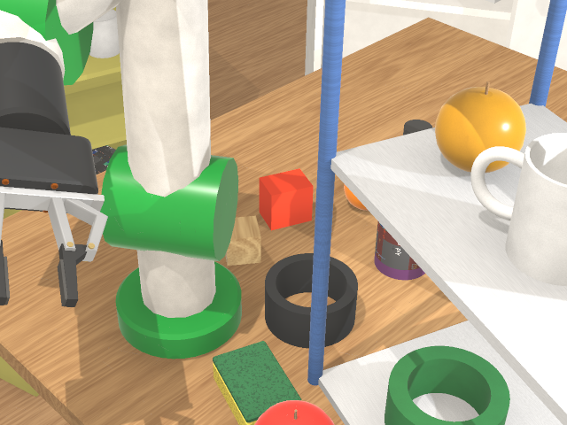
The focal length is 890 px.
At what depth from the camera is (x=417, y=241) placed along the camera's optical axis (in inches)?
25.37

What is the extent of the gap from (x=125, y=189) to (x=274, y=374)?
22.8 centimetres

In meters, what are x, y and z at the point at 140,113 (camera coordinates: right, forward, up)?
(-0.126, 0.784, 0.087)

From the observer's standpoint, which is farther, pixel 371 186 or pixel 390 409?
pixel 390 409

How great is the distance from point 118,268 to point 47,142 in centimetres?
39.4

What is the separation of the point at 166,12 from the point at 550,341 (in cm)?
39.6

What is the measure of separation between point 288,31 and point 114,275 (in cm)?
246.1

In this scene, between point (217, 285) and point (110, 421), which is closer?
point (110, 421)

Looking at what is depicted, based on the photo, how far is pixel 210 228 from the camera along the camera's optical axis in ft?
2.70

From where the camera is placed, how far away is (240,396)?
83.9 cm

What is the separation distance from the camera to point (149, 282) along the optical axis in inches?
35.38

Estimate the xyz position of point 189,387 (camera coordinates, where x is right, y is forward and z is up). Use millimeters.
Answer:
(-94, 887, -174)

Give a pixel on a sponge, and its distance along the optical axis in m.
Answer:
(252, 382), 0.853 m

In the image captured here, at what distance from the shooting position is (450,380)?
860 millimetres

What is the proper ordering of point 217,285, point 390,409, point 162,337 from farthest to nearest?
point 217,285 > point 162,337 > point 390,409

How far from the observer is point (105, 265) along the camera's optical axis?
103.4cm

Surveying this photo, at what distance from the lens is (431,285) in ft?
3.33

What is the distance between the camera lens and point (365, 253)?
1.06 metres
